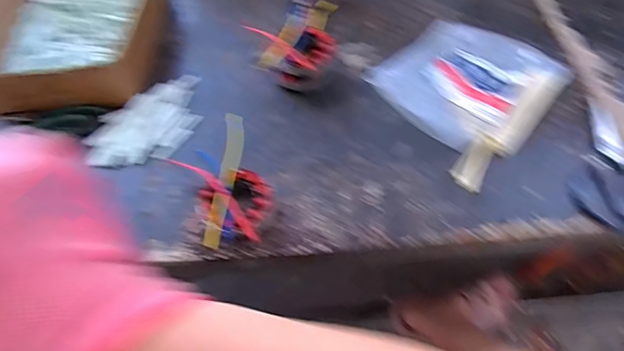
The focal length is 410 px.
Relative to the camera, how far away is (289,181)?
21.59 inches

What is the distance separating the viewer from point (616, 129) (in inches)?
21.73

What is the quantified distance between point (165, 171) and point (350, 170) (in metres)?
0.26

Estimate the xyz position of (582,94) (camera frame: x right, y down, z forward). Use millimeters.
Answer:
(388, -116, 586)

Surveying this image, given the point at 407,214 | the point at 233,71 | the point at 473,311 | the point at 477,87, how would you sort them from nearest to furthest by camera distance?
the point at 407,214
the point at 477,87
the point at 233,71
the point at 473,311

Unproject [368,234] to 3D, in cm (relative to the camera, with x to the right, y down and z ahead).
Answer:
(6.9, 7.3, 50.2)

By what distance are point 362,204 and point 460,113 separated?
0.609 feet

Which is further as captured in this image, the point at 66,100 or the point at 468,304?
the point at 468,304

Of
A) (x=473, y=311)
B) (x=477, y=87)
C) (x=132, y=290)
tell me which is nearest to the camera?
(x=132, y=290)

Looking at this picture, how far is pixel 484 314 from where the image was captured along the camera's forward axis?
74.8cm

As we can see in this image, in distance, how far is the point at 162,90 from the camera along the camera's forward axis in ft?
2.13

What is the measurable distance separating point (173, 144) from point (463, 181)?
0.41 metres

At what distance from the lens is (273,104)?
62.5 centimetres

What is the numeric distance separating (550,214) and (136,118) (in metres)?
0.57

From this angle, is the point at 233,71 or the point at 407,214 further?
the point at 233,71

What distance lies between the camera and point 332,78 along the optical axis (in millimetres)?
635

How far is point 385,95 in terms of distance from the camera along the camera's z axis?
1.793 ft

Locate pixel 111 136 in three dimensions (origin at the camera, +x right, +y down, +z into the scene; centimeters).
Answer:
(-29.0, -5.7, 59.1)

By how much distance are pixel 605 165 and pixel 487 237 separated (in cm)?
18.6

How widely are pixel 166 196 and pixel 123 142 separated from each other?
10.5 cm

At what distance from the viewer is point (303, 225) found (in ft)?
1.68

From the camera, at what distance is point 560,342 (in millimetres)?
900

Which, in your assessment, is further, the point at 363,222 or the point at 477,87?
the point at 477,87
